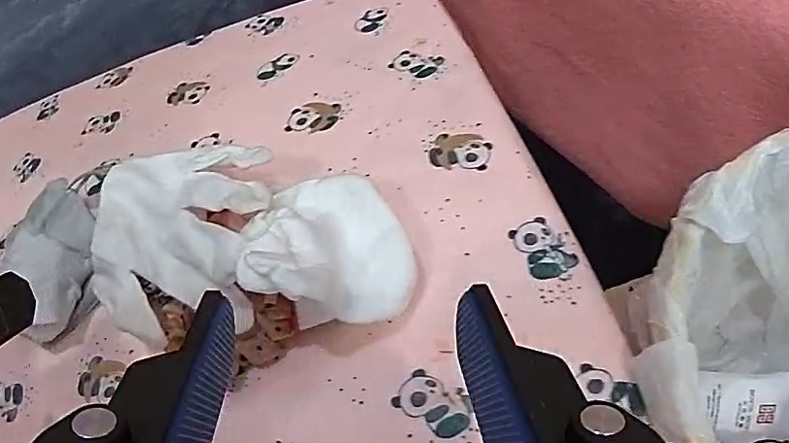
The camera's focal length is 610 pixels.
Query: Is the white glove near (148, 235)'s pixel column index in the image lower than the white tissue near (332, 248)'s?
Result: yes
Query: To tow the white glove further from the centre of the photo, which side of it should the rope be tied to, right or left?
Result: left
